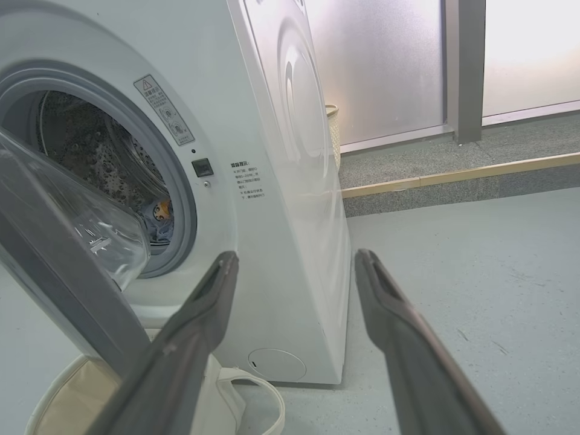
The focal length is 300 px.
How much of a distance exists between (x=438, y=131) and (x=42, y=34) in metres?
1.23

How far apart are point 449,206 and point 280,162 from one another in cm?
84.8

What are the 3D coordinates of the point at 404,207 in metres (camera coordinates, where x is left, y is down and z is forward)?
(-0.410, -0.035, 1.059)

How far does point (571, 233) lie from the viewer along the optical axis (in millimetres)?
750

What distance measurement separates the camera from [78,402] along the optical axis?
1.777ft

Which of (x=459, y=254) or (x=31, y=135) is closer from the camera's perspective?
(x=31, y=135)

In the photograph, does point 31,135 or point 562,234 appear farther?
point 562,234

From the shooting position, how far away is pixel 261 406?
1.933 ft

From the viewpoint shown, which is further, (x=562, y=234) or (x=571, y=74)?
(x=571, y=74)

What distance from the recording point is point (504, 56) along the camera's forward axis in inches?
40.30

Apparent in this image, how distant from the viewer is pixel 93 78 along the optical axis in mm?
355

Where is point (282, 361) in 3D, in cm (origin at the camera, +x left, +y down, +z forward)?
(1.4, 26.6, 54.7)

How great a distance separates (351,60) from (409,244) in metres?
0.74

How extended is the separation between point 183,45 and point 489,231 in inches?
35.51

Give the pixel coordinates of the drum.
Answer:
[86,151]

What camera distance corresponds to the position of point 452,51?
3.308 ft

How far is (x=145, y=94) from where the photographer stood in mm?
351

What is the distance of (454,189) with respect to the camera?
3.262ft
